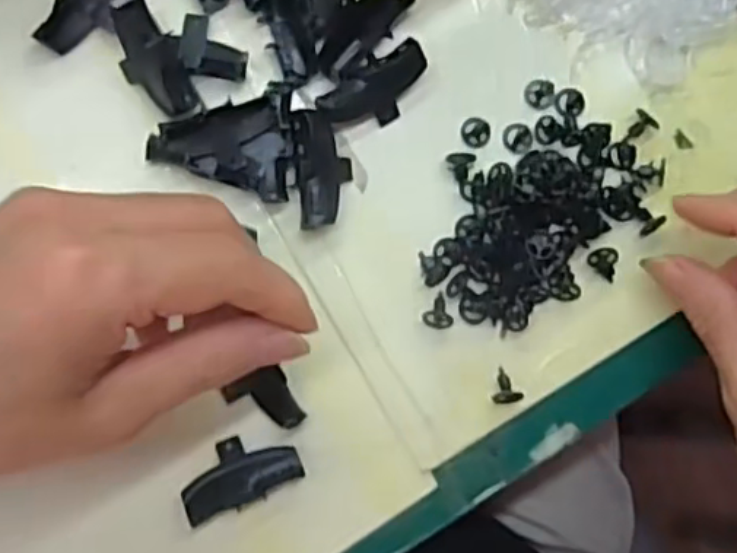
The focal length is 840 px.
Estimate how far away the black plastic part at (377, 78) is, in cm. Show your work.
Edge pixels: (331, 126), (423, 50)
Physical size ≈ 4.3 cm
Apparent size = sqrt((423 - 331)^2 + (126 - 50)^2) = 119 px
Distance = focal length * physical size / apparent size = 840 * 4.3 / 119 = 30.4 cm
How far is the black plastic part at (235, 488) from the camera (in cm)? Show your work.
Edge pixels: (181, 501), (294, 447)
Physical size ≈ 4.2 cm
Apparent size = sqrt((294 - 181)^2 + (501 - 447)^2) = 125 px
Distance = focal length * physical size / apparent size = 840 * 4.2 / 125 = 28.2 cm
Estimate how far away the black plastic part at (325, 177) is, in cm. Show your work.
Edge pixels: (313, 108), (321, 230)
Physical size ≈ 4.3 cm
Apparent size = sqrt((321 - 313)^2 + (230 - 108)^2) = 122 px
Distance = focal length * physical size / apparent size = 840 * 4.3 / 122 = 29.6 cm
